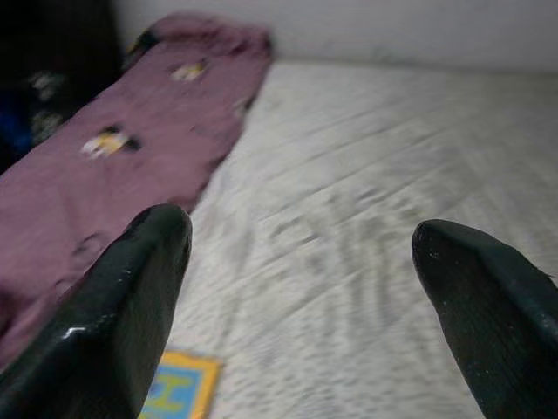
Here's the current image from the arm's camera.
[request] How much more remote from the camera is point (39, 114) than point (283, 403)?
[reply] 696 mm
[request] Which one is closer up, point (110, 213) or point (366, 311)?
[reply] Point (366, 311)
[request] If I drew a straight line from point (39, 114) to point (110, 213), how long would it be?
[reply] 741 mm
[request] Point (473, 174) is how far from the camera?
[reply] 749 mm
